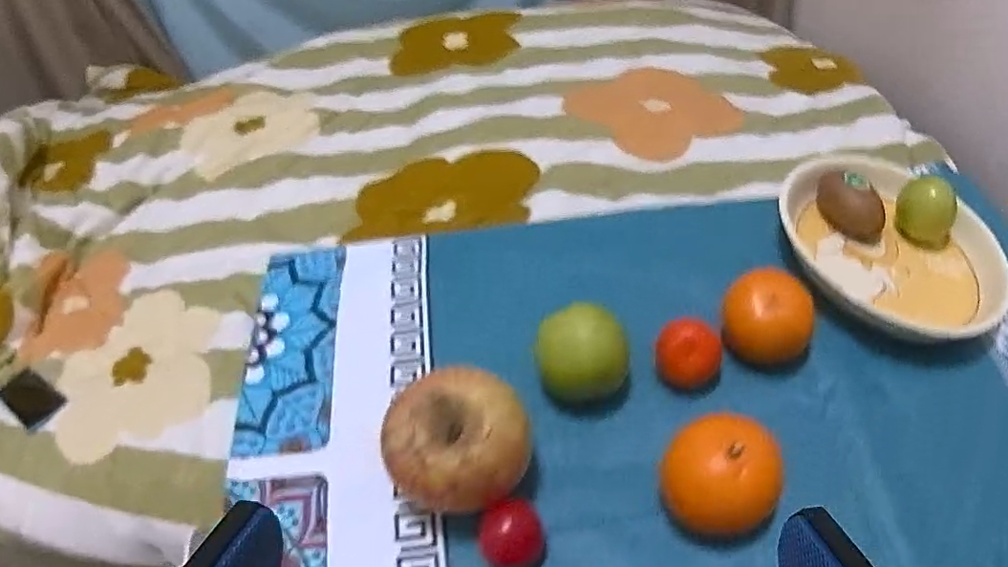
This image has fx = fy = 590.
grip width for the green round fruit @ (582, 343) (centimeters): 4.9
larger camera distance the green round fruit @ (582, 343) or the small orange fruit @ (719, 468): green round fruit
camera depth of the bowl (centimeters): 34.4
